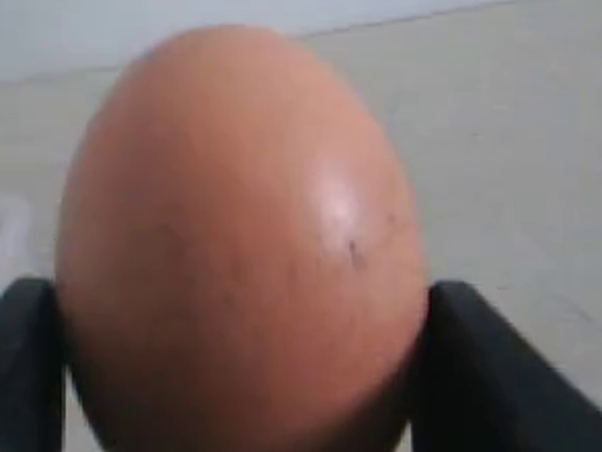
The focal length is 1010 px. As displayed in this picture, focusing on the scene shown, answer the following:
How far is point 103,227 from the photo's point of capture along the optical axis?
0.105 metres

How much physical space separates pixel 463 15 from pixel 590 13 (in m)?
0.068

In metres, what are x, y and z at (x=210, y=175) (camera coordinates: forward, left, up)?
(0.102, 0.009, 0.005)

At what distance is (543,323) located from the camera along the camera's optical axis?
0.404 m

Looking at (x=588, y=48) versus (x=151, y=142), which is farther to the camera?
(x=588, y=48)

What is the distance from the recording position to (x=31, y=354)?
0.102 m

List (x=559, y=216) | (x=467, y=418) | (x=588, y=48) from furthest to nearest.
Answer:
(x=588, y=48) > (x=559, y=216) > (x=467, y=418)

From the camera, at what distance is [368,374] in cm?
10.6

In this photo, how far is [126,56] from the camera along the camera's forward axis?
0.568 m

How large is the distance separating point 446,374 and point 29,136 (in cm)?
48.6

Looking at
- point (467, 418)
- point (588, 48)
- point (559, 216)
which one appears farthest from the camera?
point (588, 48)

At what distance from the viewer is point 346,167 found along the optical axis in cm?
10.7

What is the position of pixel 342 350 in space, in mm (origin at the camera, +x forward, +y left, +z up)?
(103, -4, -12)

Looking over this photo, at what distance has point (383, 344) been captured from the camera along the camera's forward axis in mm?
106

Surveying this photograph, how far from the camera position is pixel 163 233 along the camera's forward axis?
102 mm

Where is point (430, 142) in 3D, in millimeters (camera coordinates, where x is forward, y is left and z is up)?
(496, -63, 41)

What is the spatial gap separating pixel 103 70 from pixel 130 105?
1.581 feet

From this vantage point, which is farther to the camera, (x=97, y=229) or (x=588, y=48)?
(x=588, y=48)

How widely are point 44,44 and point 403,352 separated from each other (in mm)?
496

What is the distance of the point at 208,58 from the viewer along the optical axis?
111mm

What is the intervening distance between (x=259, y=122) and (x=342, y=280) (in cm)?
1.8

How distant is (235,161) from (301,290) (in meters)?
0.014

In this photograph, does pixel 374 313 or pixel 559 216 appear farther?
pixel 559 216
